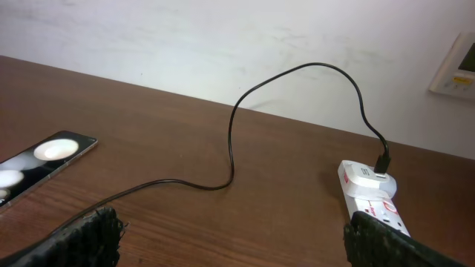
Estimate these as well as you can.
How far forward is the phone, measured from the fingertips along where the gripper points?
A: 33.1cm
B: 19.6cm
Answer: B
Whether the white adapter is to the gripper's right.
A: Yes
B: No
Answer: A
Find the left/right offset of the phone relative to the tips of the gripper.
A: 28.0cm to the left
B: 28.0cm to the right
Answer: A
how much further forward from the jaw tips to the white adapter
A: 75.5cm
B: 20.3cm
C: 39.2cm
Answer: B
